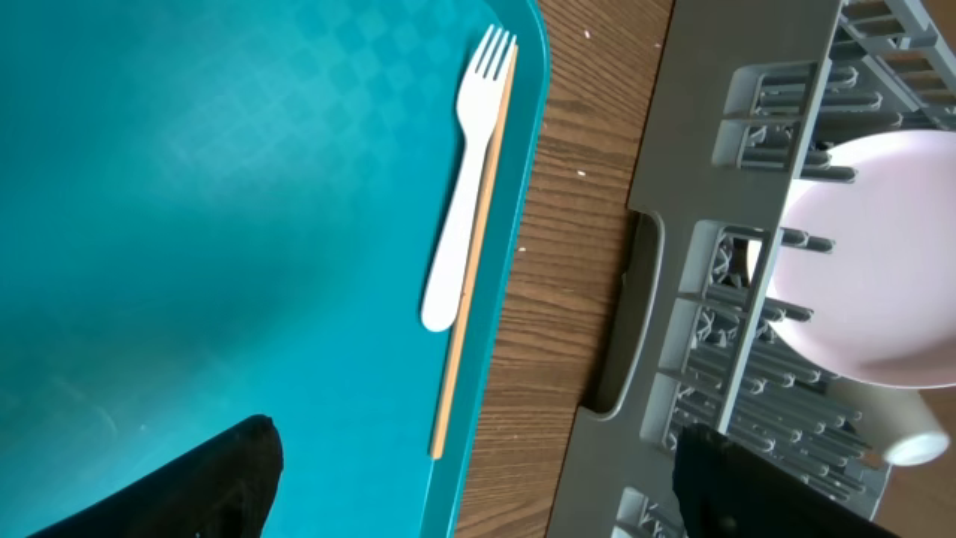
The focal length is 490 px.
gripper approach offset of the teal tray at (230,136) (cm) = 12.8
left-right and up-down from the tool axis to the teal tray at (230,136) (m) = left by 0.100 and up by 0.035
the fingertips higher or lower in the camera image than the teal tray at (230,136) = lower
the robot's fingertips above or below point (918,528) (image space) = above
